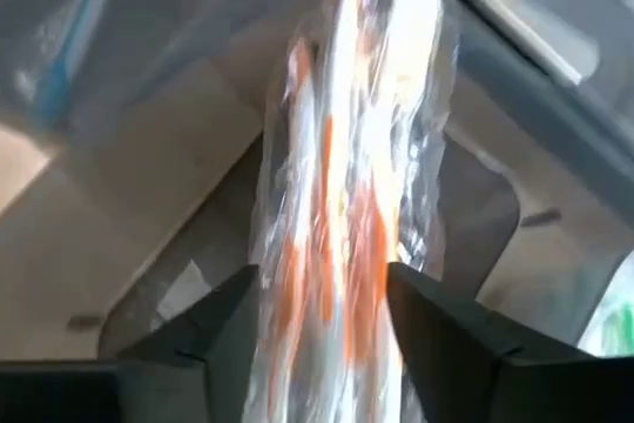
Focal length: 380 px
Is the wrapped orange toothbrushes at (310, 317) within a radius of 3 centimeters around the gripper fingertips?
yes
